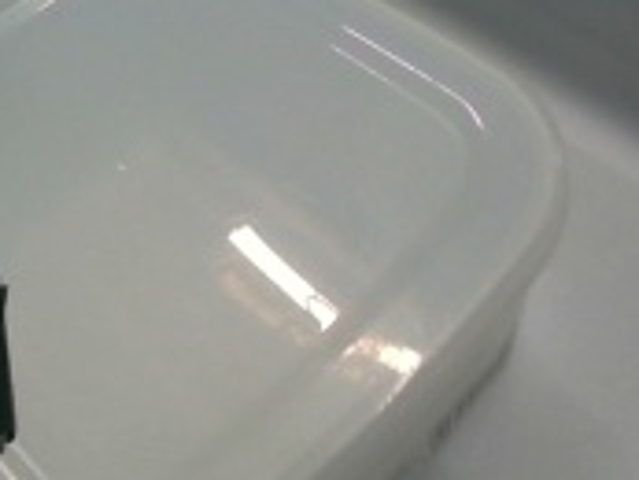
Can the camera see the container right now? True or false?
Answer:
True.
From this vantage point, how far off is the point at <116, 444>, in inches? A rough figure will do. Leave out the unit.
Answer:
7
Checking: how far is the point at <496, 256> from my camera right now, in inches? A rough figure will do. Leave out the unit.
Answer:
8
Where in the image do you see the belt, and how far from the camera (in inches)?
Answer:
No belt visible.
